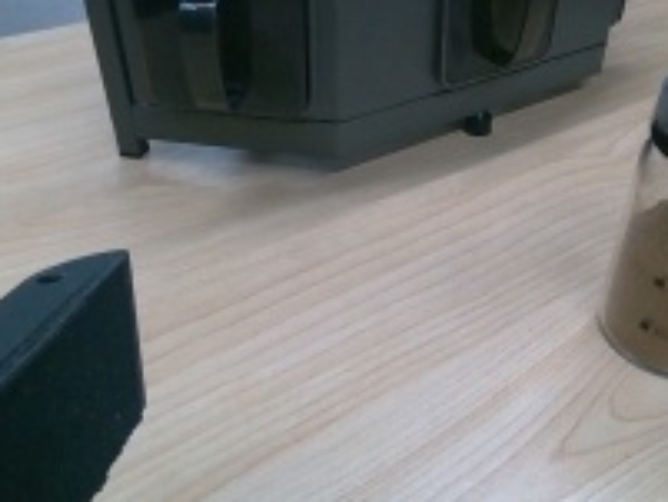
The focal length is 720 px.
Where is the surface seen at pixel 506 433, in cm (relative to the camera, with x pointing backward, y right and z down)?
(-28.0, 6.8, 7.2)

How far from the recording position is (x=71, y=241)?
384mm

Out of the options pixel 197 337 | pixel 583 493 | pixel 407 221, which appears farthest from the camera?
pixel 407 221

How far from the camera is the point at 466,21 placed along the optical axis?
1.421 ft

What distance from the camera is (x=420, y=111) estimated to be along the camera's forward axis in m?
0.455

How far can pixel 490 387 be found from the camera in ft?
0.986

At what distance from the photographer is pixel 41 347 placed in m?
0.074

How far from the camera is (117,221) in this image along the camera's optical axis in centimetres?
39.9

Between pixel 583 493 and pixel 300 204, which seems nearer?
pixel 583 493

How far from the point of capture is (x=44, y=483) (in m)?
0.075

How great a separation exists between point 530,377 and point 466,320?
0.042 m

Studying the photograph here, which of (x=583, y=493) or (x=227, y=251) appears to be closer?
(x=583, y=493)

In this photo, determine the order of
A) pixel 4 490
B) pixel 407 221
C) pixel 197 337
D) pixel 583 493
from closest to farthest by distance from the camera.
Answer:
1. pixel 4 490
2. pixel 583 493
3. pixel 197 337
4. pixel 407 221

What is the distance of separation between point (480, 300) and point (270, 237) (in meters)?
0.116

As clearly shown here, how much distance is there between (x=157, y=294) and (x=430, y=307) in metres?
0.130

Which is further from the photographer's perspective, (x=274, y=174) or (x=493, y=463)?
(x=274, y=174)

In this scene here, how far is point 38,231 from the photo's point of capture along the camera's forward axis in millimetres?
392

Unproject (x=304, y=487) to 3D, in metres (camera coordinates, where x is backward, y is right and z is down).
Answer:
(-0.263, -0.010, 0.085)

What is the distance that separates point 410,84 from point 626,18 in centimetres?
36.8

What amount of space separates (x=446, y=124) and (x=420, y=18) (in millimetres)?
87

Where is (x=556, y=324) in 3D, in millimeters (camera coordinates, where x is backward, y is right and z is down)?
(-331, 104, 34)

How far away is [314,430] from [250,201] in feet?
0.556

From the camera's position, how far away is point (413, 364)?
311 mm
